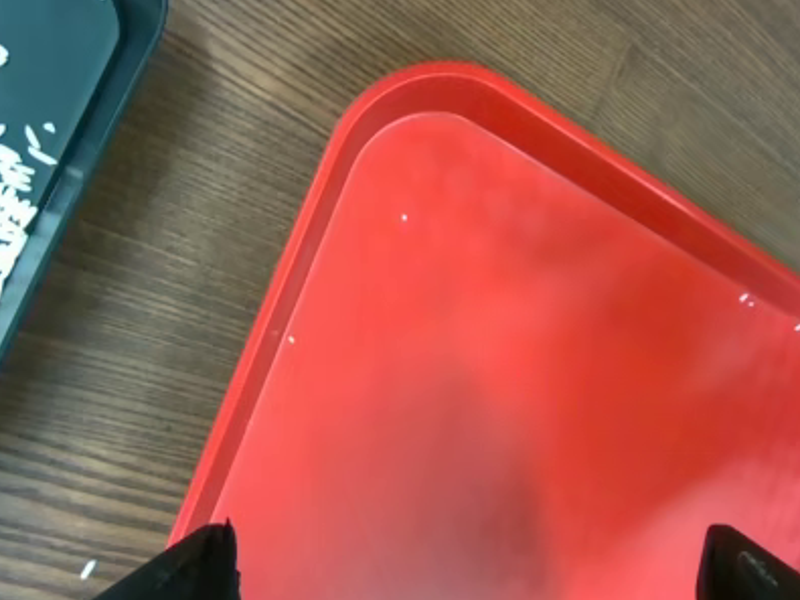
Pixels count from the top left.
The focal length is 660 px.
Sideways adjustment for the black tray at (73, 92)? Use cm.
Probably 10.9 cm left.
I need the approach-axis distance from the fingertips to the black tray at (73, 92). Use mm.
119 mm.
